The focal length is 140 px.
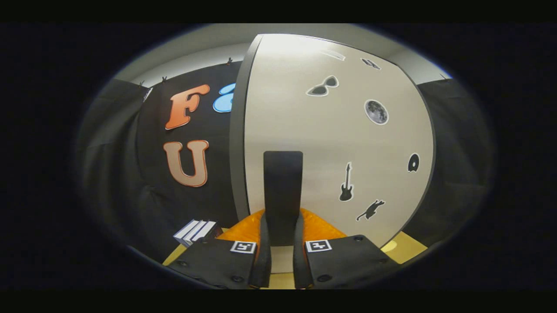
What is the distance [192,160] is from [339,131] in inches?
27.95

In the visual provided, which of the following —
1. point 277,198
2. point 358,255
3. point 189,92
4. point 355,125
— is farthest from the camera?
point 189,92

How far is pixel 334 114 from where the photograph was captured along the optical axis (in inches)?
6.12

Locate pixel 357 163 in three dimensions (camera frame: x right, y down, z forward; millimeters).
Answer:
(98, 2, 168)

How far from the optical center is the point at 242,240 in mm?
81

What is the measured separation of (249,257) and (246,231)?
36 millimetres

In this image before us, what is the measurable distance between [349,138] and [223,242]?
17.6 cm

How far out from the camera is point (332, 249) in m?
0.062

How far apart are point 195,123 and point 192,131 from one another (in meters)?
0.048

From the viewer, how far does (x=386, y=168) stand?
0.174 metres

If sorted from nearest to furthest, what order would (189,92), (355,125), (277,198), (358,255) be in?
(358,255)
(277,198)
(355,125)
(189,92)

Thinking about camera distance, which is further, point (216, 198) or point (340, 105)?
point (216, 198)

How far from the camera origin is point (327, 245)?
0.067 meters

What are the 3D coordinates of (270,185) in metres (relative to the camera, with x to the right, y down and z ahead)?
(-0.009, 0.021, 0.112)

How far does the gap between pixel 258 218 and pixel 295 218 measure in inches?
1.30

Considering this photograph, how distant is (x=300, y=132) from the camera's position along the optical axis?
0.156 metres

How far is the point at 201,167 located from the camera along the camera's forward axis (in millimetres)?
638

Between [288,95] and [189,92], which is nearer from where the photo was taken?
[288,95]

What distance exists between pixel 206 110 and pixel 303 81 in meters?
0.637

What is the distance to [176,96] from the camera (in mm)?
576

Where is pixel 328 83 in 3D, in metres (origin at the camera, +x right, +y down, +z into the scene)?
(0.059, -0.116, 0.149)

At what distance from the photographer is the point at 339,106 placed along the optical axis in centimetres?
15.4

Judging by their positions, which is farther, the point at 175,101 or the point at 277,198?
the point at 175,101
